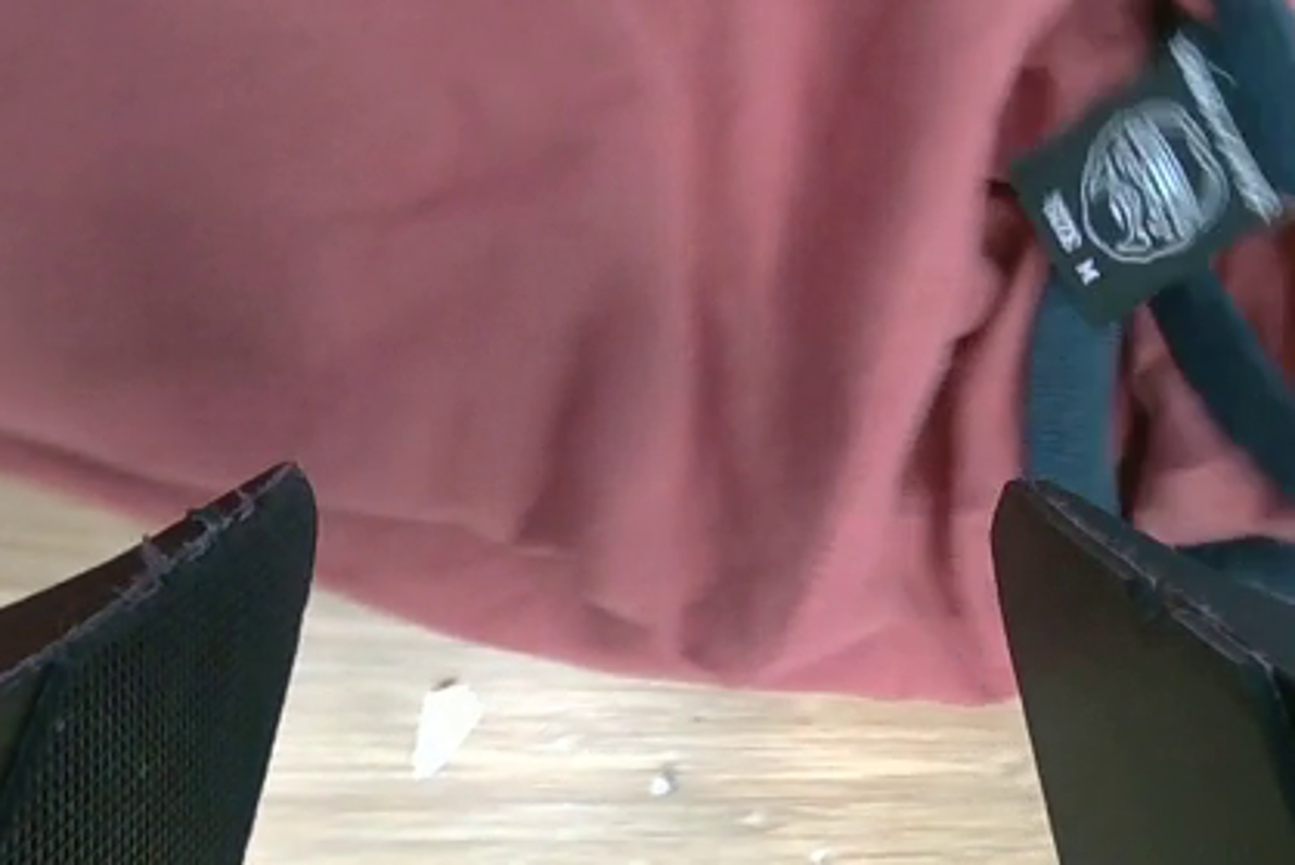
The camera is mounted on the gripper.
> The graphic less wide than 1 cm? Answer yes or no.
no
